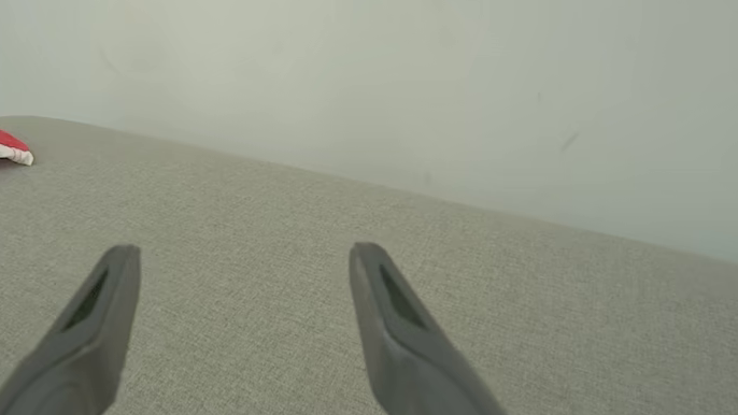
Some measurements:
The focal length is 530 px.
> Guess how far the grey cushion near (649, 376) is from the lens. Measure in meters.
It's 0.264m away.
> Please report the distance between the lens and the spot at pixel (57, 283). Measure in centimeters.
28.0cm or so.
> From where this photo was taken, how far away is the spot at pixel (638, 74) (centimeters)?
Looks like 45.3cm.
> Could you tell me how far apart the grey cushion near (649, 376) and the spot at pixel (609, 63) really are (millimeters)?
It comes to 277mm.
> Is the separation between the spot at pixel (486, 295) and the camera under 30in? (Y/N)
Y
